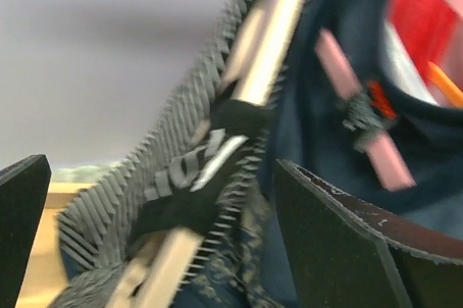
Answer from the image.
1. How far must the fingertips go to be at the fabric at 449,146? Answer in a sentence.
The fabric at 449,146 is 15.9 cm away.
